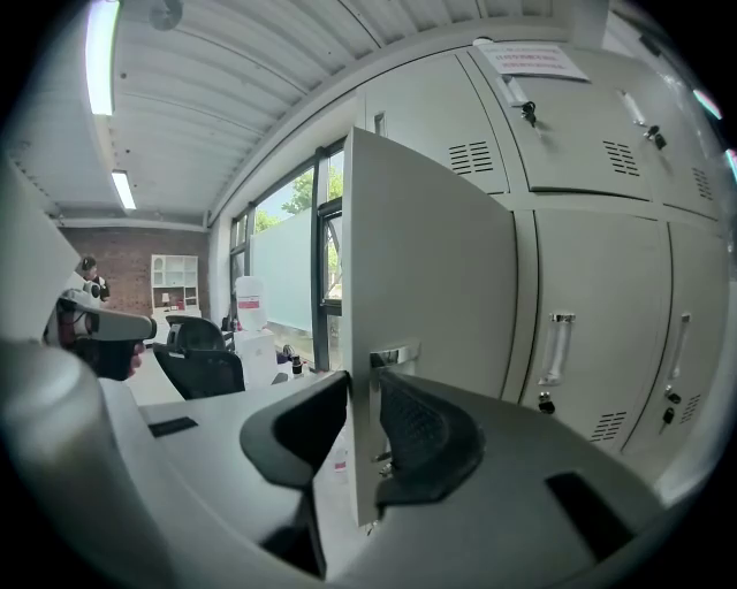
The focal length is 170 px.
i need the depth for the locker door at (433, 266)
No need to be exact. Say it as you would aloud.
twelve centimetres
Say the depth of the spot at (364, 143). No need to be exact. Say it as you would aloud.
ten centimetres
Please tell me the depth of the spot at (218, 261) as seen from the camera. No need to be exact. Say it as you would aloud.
two hundred seventy-three centimetres
How far does the locker door at (433, 266) sit from the spot at (445, 220)? No need to be exact. Say it as you would aloud.
four centimetres
How far off is the spot at (333, 196) from whoever took this picture? No need to be exact. Say it as you would aloud.
one hundred forty-seven centimetres
